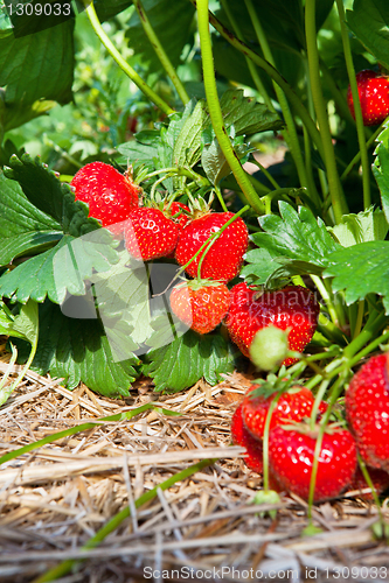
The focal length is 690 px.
What distance is the green stem at (266,441) from the camera at? 23.4 centimetres
The green leaf at (81,353) — depth? 32.9 centimetres
Does the ripe red strawberry at (272,313) lie beyond 20 centimetres of the camera? Return a boolean. true
